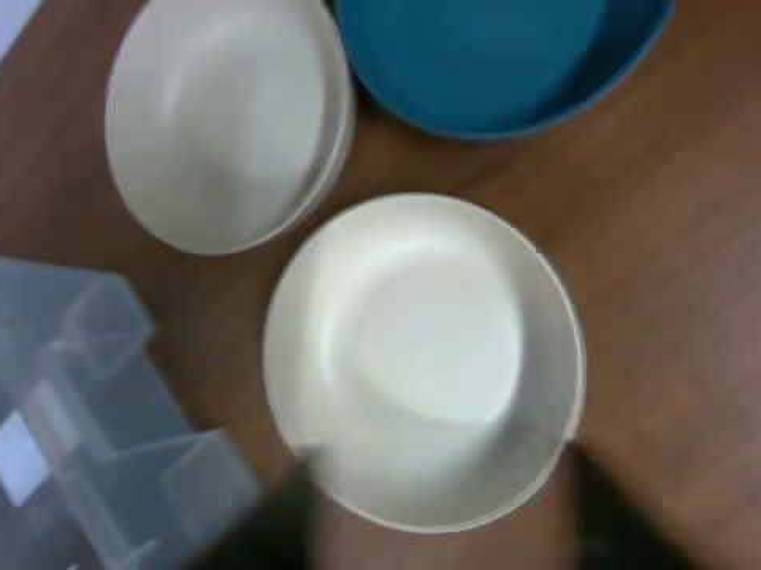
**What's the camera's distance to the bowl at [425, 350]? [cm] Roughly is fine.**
Approximately 36 cm.

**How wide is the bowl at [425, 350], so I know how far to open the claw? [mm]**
Approximately 205 mm.

